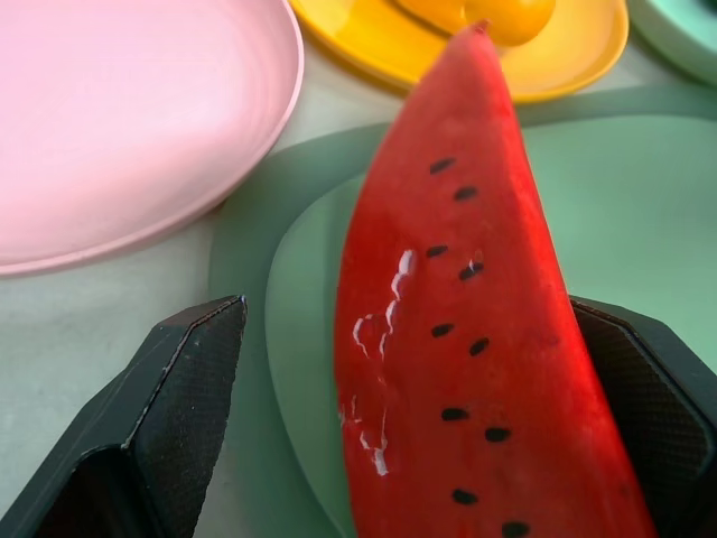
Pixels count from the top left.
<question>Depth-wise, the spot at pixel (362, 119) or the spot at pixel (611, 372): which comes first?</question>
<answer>spot at pixel (611, 372)</answer>
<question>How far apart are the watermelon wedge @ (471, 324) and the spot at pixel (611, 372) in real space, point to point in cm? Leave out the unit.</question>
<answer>2.4</answer>
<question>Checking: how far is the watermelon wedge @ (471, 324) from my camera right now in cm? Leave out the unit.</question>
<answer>7.7</answer>
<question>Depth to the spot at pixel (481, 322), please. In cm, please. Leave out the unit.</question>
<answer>7.5</answer>
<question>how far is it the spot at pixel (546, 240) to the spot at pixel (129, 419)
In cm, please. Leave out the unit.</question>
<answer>6.9</answer>
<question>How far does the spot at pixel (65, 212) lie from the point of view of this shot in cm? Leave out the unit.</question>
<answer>14.1</answer>
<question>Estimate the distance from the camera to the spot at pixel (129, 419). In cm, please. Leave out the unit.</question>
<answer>5.8</answer>
